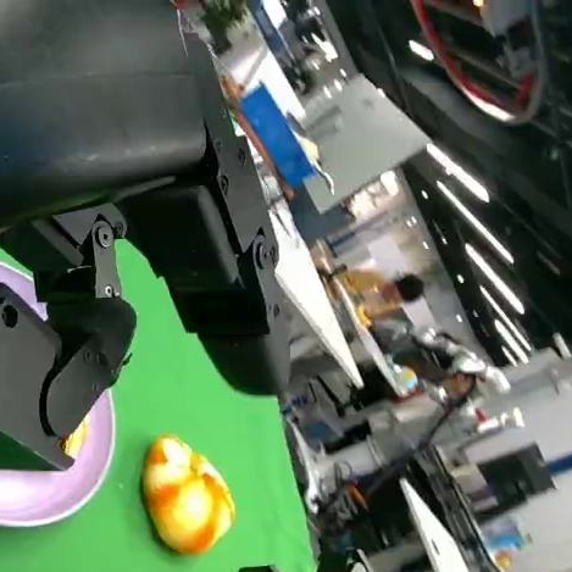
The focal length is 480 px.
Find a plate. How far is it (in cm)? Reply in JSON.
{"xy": [3, 500], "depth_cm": 29.3}
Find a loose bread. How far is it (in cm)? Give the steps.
Location: (187, 494)
Edges: (145, 461), (221, 537)
Size in pixels = √((221 − 145)² + (537 − 461)²) = 107 px
Actual size ≈ 9.2 cm
Distance from the camera = focal length × actual size ÷ size in pixels = 480 × 9.2 ÷ 107 = 41.3 cm
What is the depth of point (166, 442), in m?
0.450
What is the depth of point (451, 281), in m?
5.200
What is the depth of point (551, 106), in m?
3.859
